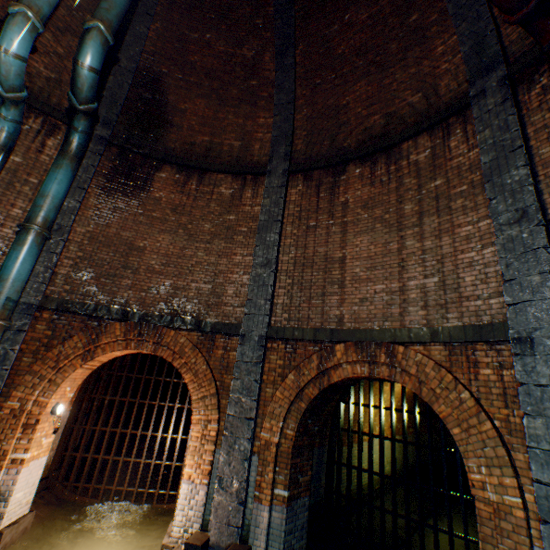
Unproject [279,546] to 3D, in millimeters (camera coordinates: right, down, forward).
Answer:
(83, 5181, 5808)

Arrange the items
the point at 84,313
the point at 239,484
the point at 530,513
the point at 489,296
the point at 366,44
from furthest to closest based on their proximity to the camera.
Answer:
the point at 366,44
the point at 84,313
the point at 239,484
the point at 489,296
the point at 530,513

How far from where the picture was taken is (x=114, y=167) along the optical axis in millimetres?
8714

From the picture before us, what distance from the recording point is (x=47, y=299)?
7.15 meters

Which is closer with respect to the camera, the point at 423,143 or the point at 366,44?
the point at 423,143

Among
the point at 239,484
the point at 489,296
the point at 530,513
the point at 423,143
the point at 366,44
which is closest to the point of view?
the point at 530,513

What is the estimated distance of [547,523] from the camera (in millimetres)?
3573

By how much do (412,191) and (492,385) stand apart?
4.23 m

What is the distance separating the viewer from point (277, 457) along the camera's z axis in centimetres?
637

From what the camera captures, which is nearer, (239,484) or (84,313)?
(239,484)

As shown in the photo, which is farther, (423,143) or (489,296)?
(423,143)

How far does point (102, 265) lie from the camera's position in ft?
25.9

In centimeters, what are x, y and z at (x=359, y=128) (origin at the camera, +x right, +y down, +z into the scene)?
(245, -424, 838)

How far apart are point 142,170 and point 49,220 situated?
2.94 metres

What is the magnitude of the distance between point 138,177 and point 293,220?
4849 mm

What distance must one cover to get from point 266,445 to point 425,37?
416 inches

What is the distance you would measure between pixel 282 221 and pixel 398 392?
9.19 m

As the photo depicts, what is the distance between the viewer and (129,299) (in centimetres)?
784

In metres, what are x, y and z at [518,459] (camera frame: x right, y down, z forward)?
(3.34, 2.53, 4.08)

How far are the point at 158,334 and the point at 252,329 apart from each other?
93.7 inches

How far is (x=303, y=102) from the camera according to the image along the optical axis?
31.1ft

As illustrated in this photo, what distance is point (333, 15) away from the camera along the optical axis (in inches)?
348

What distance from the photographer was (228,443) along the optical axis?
21.5 ft
